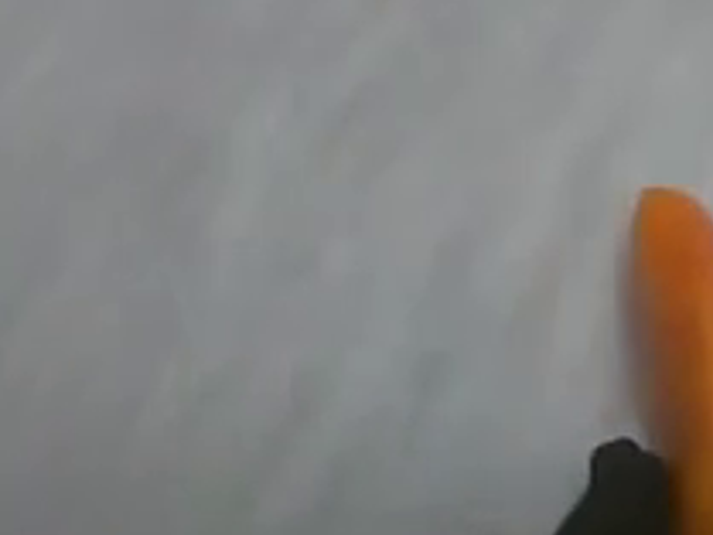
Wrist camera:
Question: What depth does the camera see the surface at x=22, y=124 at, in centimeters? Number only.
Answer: 13.6

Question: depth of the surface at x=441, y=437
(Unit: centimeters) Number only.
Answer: 11.4

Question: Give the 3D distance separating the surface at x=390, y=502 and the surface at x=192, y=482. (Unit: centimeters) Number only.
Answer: 2.0

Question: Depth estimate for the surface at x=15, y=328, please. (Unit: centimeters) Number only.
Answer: 12.7

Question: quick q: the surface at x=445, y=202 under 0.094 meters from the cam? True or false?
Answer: false

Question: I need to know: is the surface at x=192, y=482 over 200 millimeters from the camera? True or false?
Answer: false

